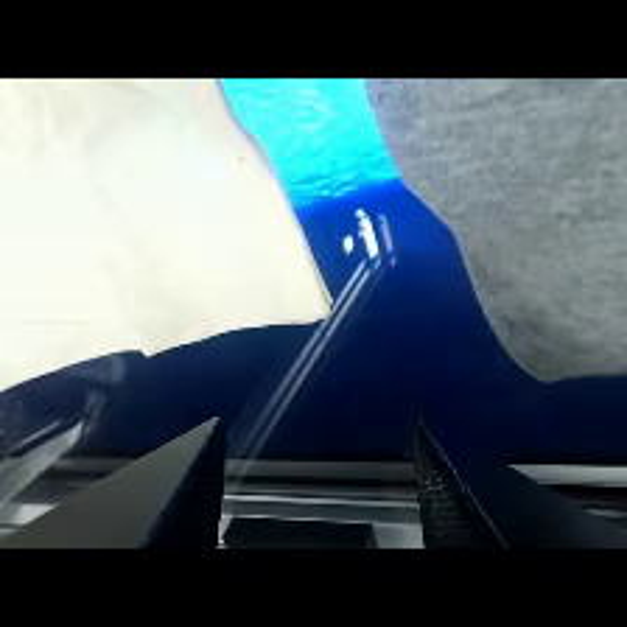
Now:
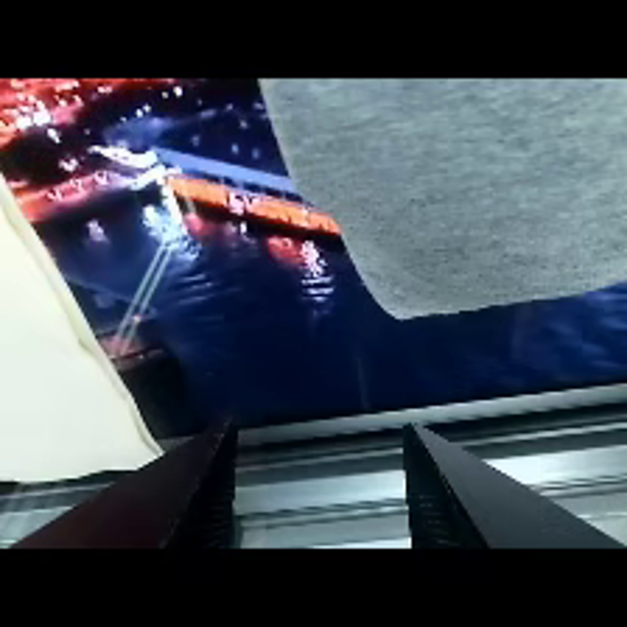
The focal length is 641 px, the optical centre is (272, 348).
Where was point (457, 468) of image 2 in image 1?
on the gripper
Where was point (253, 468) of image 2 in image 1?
[389, 511]
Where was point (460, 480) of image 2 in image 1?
on the gripper
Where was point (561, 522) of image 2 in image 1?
on the gripper
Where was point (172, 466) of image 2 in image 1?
on the gripper
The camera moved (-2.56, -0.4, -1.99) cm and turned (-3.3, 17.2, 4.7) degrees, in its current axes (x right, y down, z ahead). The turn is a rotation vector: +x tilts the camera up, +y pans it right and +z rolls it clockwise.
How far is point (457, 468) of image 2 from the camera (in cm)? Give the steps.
Same point in image 1: it moves with the camera, so can't triangulate
Depth ≈ 14.0 cm
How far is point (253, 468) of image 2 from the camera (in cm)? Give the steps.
Same point in image 1: (389, 511)
Lens distortion: small
Corrected for the turn = (389, 511) rotated by (3.3, -17.2, -4.7) degrees = (206, 468)
Disparity in x = 206 - 253 = -47 px
Pixels from centre = 206 - 272 = -66 px
Depth = (focal length * move right - pixels from centre * move ahead) / disparity = (641 * (-2.56) - (-66) * (-1.99)) / (-47) = (-1640.96 - 131.34) / (-47) = -1772.3 / (-47) = 37.7 cm
